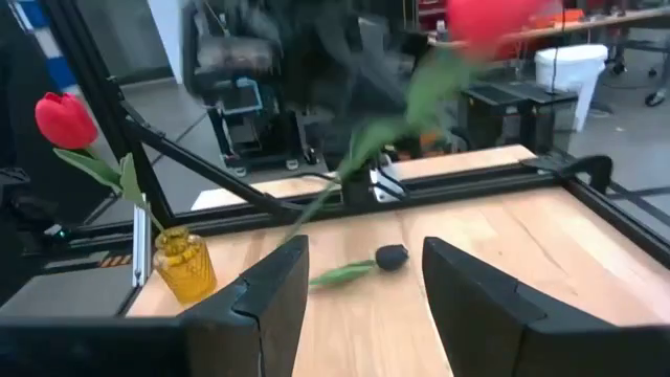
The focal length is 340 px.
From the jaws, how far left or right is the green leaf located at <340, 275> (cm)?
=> left 0.6 centimetres
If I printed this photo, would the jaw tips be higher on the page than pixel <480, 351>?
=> yes
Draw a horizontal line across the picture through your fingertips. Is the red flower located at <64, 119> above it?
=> yes
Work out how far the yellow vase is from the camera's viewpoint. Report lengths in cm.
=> 46.1 centimetres
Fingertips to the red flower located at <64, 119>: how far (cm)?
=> 29.2 centimetres
